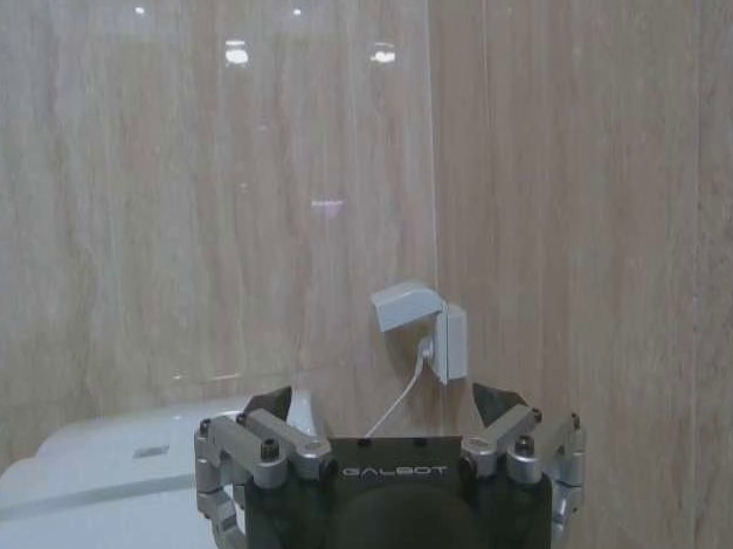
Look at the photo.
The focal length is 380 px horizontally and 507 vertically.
Looking through the camera, the spot at <666, 425> is about 28.9 centimetres away.
Between the spot at <61, 361> and the spot at <569, 495>, the one more in the foreground is the spot at <569, 495>.
The z-distance from the camera to the spot at <617, 263> is 32.9 centimetres.
Seen from the camera, the spot at <443, 244> lies at a depth of 74.0 centimetres.
Between the spot at <530, 514> and the spot at <304, 110>, the nearer to the camera turns out to be the spot at <530, 514>.
